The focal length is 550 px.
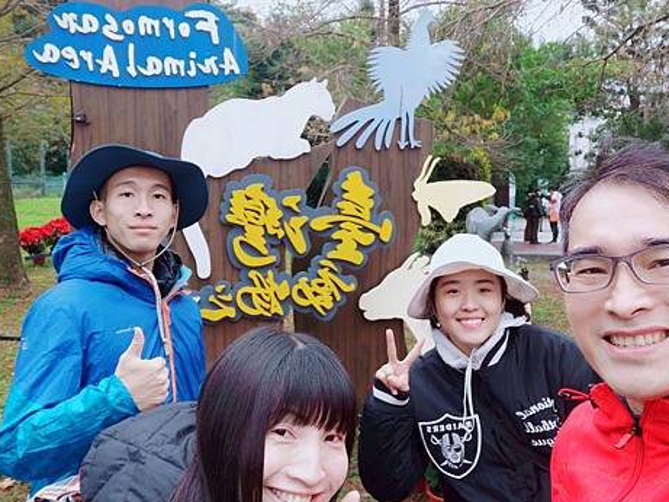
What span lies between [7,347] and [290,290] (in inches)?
184

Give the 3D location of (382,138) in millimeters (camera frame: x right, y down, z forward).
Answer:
(347, -805, 3946)

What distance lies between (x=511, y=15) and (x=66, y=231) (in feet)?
31.1

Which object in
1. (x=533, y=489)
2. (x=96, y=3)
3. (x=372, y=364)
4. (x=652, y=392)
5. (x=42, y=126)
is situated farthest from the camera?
(x=42, y=126)

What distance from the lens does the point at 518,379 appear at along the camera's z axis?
5.70 feet

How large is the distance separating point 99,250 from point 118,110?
2071mm

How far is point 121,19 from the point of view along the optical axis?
339 cm

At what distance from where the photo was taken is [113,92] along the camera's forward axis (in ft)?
11.5

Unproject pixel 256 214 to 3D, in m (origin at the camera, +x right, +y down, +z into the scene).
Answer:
(-0.52, -0.25, 3.76)

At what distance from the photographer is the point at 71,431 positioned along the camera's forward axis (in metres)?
1.40

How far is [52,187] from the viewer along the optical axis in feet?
82.3

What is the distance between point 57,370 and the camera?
149 centimetres

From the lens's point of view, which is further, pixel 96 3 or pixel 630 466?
pixel 96 3

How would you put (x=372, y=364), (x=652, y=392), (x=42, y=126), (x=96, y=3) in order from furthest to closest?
(x=42, y=126) → (x=372, y=364) → (x=96, y=3) → (x=652, y=392)

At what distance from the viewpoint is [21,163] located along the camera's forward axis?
89.5ft

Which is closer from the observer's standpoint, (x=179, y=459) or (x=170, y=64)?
(x=179, y=459)

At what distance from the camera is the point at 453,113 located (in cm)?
892

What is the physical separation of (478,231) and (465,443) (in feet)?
9.70

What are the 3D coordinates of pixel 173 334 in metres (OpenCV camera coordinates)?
(-0.51, 0.27, 1.79)

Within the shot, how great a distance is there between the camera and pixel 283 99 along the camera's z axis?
3.80 meters

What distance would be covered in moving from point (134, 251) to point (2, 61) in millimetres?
8914

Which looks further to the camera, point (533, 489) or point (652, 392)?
point (533, 489)

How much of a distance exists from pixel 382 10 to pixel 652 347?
25.2ft
